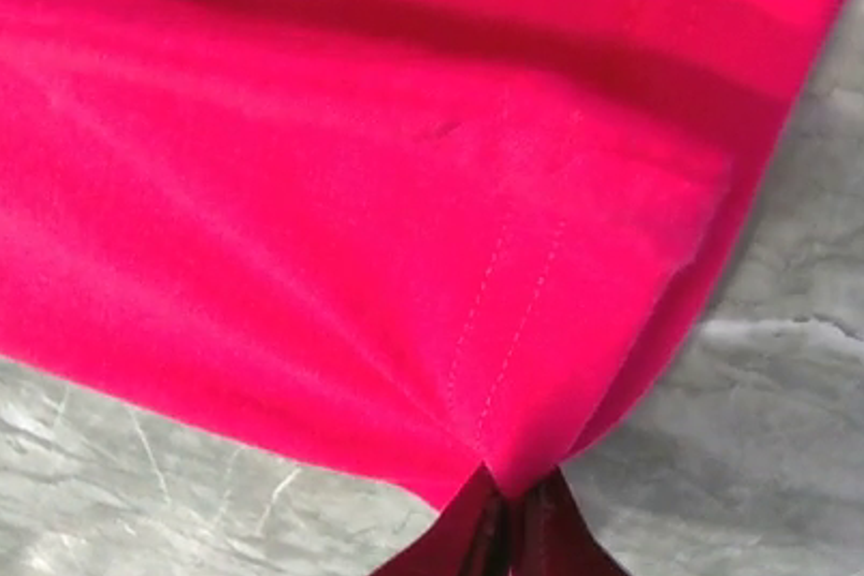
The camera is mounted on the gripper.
[request] Sideways move to line up with the red cloth at (357, 166), please. (in centimetres) Number only. Count right as positive.
[reply] -2.0
[request] i need the depth for the red cloth at (357, 166)
(in centimetres) Number only.
[reply] 11.2
